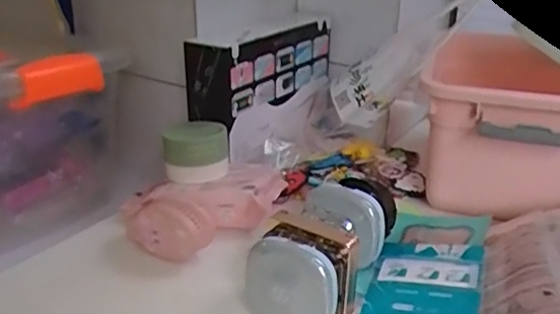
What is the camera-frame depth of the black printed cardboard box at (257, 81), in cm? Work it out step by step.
Opposite edges: (186, 89), (328, 63)
Actual size across the line of sight ~ 17.4 cm
Apparent size = sqrt((328 - 186)**2 + (89 - 63)**2) = 144 px
Focal length ~ 570 px
Depth = focal length * actual size / apparent size = 570 * 17.4 / 144 = 68.9 cm
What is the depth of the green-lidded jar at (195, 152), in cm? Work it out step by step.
Opposite edges: (163, 152), (228, 152)
Actual size across the line of sight ~ 6.9 cm
Apparent size = 228 - 163 = 65 px
Depth = focal length * actual size / apparent size = 570 * 6.9 / 65 = 60.5 cm
